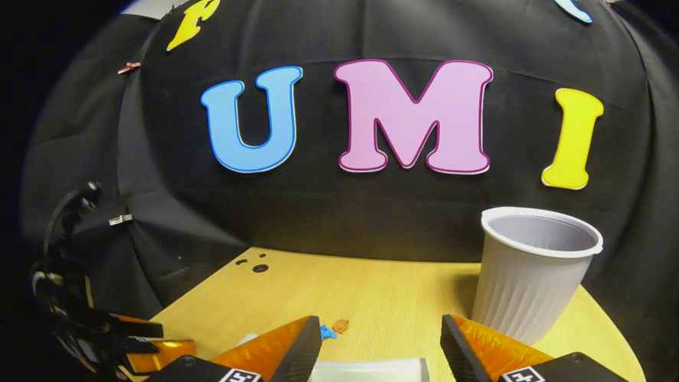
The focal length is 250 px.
Point (470, 126) — depth (cm)? Number only. -> 49.9
Depth of point (540, 326) from the viewer (cm)? Number only. -> 24.2
I'm trying to figure out if point (277, 133) or point (227, 325) is closer to the camera. Which? -> point (227, 325)
Guess how far point (341, 160) is from the lens. In cm, please. Number only. -> 61.5
Can you tell me whether point (371, 261) or point (276, 344) is closer to the camera? -> point (276, 344)
Please give distance of point (540, 326) from point (277, 133). In cm, please. Number only. -> 75.8
How much is the distance from point (371, 261) to point (227, 325) (cm)? Number only. -> 47.0
Calculate the distance from point (276, 344) to point (341, 160). In cm, please. Number only. -> 54.6
